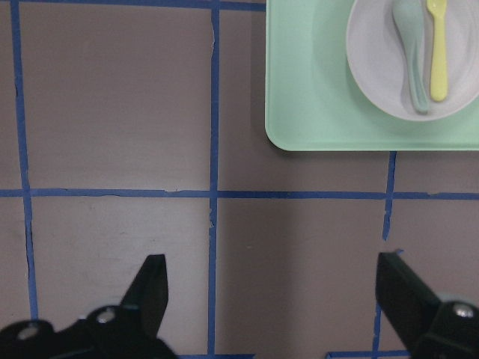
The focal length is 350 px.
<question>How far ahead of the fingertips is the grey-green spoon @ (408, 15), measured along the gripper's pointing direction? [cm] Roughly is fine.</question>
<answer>32</answer>
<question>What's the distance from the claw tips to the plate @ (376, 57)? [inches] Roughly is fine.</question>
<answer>14</answer>
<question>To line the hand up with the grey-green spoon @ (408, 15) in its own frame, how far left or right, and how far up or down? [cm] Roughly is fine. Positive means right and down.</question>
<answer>[18, -18]</answer>
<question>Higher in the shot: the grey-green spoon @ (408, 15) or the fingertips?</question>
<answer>the grey-green spoon @ (408, 15)</answer>
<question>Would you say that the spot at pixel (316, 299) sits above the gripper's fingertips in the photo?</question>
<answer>no</answer>
